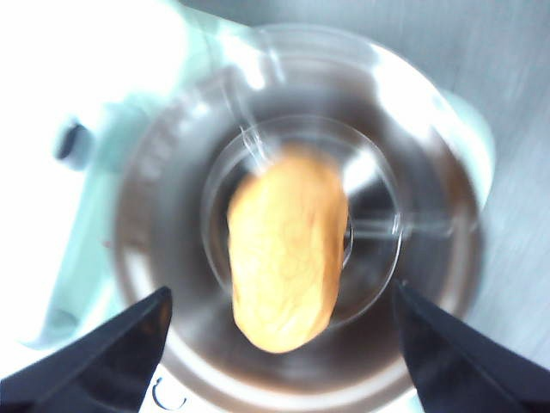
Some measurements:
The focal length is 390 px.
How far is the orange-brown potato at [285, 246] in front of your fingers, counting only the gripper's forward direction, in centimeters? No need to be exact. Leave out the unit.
5
